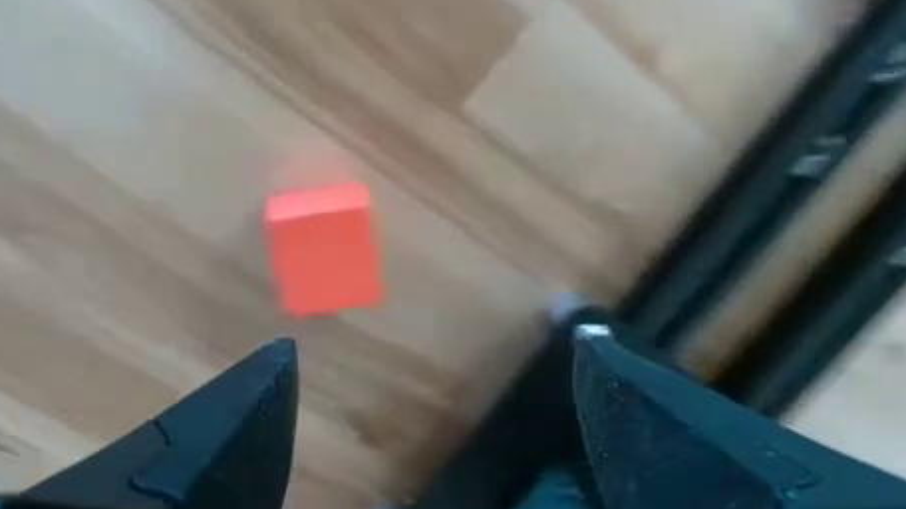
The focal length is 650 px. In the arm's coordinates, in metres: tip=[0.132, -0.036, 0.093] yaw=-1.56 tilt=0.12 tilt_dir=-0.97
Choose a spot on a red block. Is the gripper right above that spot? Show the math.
Red block: at (326, 251)
Where the gripper would land: (382, 215)
Error right in the picture ≈ -0.018 m
Error up in the picture ≈ -0.002 m
Picture right, in the arm's axes = (cos(yaw), sin(yaw)) = (cos(-1.56), sin(-1.56)) = (0.011, -1.000)
Picture up, in the arm's axes = (-sin(yaw), cos(yaw)) = (1.000, 0.011)
Move = error right × picture right + error up × picture up = -0.018 × (0.011, -1.000) + (-0.002) × (1.000, 0.011) = (-0.002, 0.018) m
New position = tip + move = (0.132, -0.036) + (-0.002, 0.018) = (0.130, -0.018) m
Length of the move = √((-0.002)² + 0.018²) = 0.018 m
Lined up (within 0.02 m)? 0.018 < 0.02, so yes
